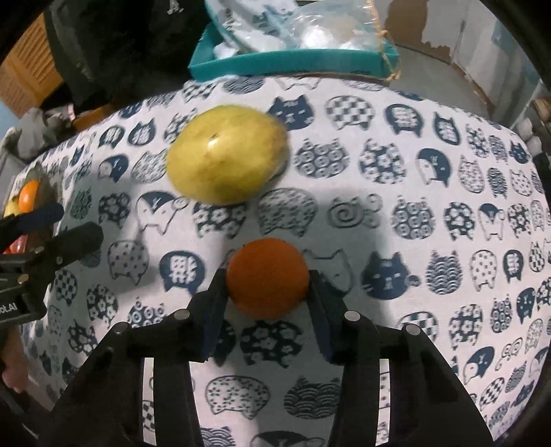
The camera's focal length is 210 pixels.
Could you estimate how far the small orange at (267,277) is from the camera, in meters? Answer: Approx. 0.094 meters.
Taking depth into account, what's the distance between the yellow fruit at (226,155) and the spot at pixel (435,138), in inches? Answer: Approx. 7.1 inches.
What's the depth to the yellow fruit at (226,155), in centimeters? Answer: Approx. 10.4 centimeters.
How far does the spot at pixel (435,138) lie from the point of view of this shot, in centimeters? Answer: Approx. 13.4 centimeters.
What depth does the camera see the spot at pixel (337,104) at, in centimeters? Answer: Approx. 15.2 centimeters.
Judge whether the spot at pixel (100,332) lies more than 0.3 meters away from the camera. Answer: No.
